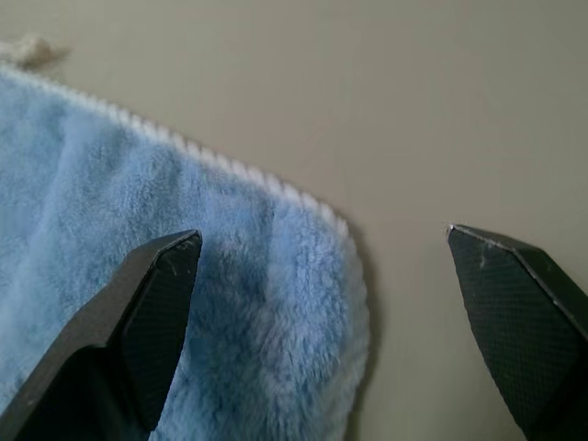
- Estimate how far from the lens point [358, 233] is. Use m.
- About 0.104 m.
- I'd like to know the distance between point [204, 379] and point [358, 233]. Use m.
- About 0.055 m.
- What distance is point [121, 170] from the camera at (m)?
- About 0.120 m.
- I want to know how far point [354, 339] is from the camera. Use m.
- About 0.090 m.
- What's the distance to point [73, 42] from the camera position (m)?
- About 0.170 m.
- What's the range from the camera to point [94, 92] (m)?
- About 0.146 m.
